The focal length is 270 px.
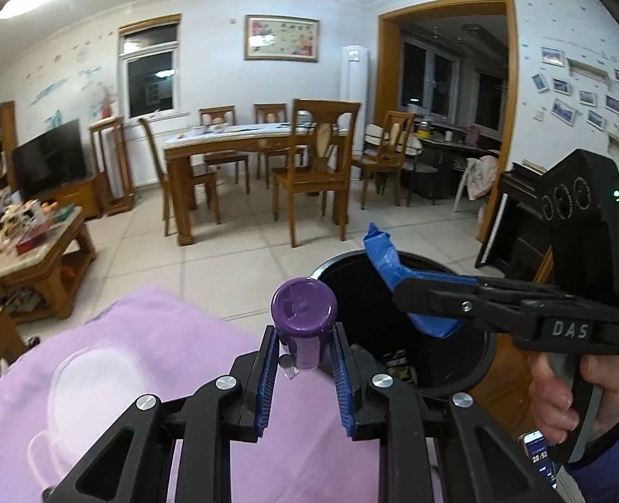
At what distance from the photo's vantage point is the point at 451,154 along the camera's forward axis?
9.949ft

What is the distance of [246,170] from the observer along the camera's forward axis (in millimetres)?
2863

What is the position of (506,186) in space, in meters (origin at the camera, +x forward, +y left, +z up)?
(1.437, -1.361, 0.473)

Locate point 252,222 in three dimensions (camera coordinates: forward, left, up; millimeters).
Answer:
(2325, 502, 262)

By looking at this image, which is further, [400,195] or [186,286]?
[400,195]

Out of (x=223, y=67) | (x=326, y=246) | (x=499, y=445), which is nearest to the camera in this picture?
(x=499, y=445)

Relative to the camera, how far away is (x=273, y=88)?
306.2 centimetres

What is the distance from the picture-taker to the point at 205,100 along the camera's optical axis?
2839 mm

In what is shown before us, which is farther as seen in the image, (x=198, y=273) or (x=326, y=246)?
(x=326, y=246)

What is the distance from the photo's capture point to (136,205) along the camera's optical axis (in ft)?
8.885

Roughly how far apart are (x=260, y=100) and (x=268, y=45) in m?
0.820

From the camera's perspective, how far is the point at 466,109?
155.64 inches

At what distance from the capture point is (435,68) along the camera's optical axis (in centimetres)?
358.8

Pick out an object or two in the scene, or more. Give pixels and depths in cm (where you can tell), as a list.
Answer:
- pack (386, 260)
- small purple bottle (303, 320): 9.4 cm

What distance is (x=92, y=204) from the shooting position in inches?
91.89

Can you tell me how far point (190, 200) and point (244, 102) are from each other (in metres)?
1.554

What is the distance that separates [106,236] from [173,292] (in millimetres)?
1377

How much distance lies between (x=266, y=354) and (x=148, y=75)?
12.697 feet
